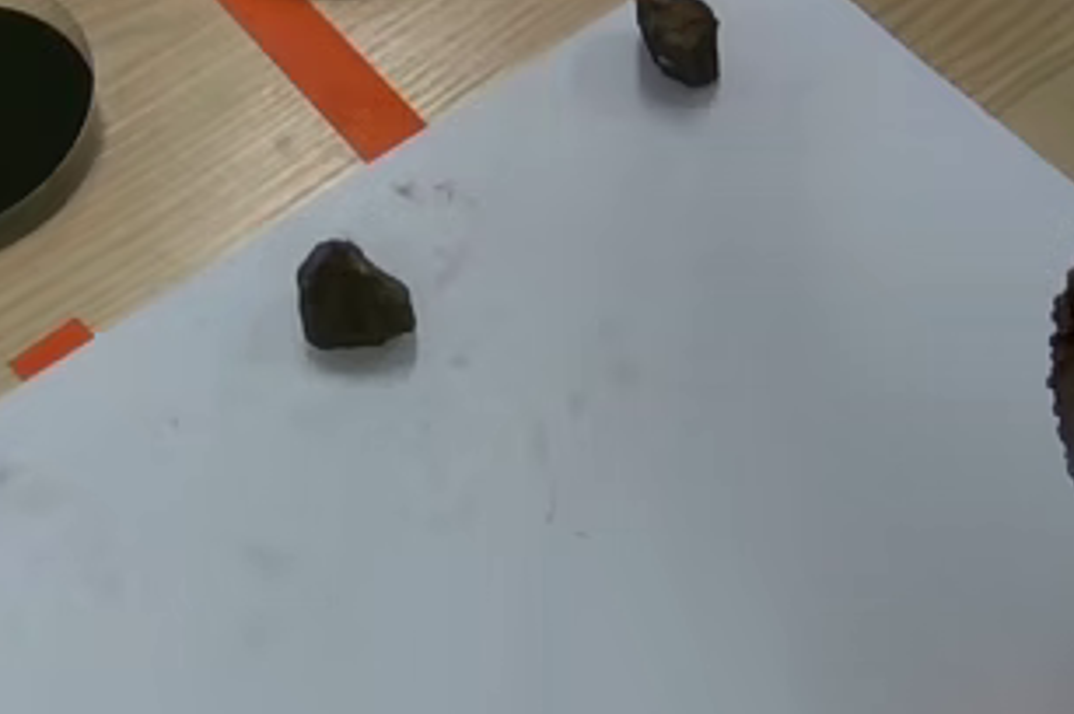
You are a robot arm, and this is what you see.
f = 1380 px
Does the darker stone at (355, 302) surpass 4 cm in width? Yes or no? no
